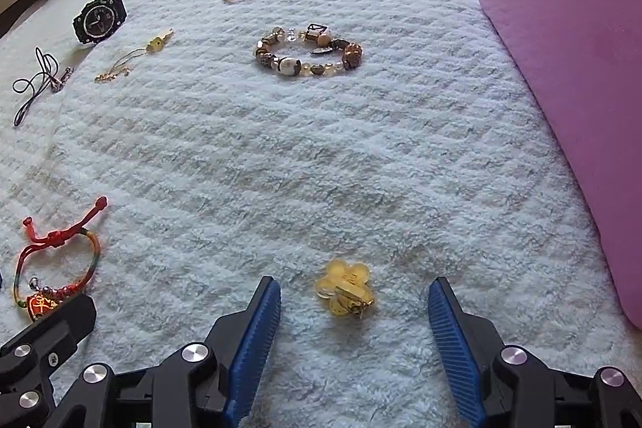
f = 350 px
### Seen from the wrist camera, is moving the black watch at pixel (x=102, y=16) toward the purple tub at pixel (x=613, y=18) a move to the right or to the left?
right

### In the picture, would the purple tub at pixel (x=613, y=18) be moved right or left to get to the yellow flower charm at pixel (x=342, y=284)?
left

### Destination is the black watch at pixel (x=102, y=16). Moving the purple tub at pixel (x=613, y=18) there: closer to the camera or farther from the camera?
farther

### is a 8 millimetres opening between the fingers wide enough for the yellow flower charm at pixel (x=342, y=284)? Return a boolean.
false

